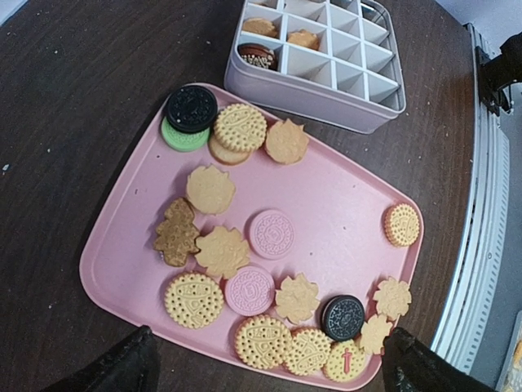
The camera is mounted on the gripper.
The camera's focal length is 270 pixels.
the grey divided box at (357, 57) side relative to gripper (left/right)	Right
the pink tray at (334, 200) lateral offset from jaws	Right 63mm
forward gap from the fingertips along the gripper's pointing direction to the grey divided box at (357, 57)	238mm
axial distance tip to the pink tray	183mm
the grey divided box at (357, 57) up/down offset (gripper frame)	Up 125mm
